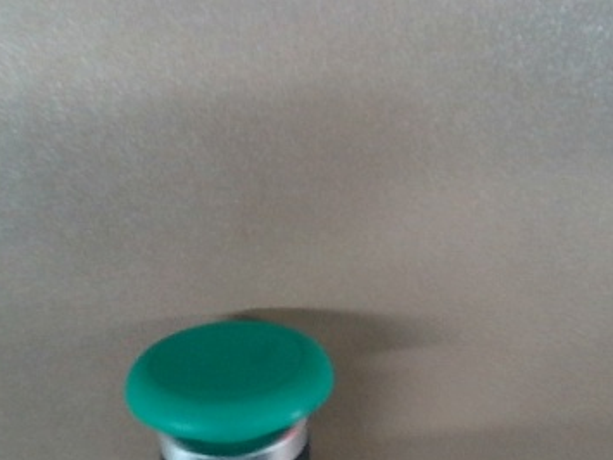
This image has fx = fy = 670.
* **closer one (the surface at (290,237), the green-capped push-button switch at (232,405)):** The green-capped push-button switch at (232,405)
* **the surface at (537,99) depth (from camera):** 0.132 m
* **the surface at (244,256) z distance from camera:** 0.143 m
* **the surface at (16,51) z-depth:** 0.137 m
* **depth reading for the surface at (503,229):** 0.138 m
* **depth reading for the surface at (486,208):** 0.137 m
* **estimated depth of the surface at (85,296):** 0.147 m
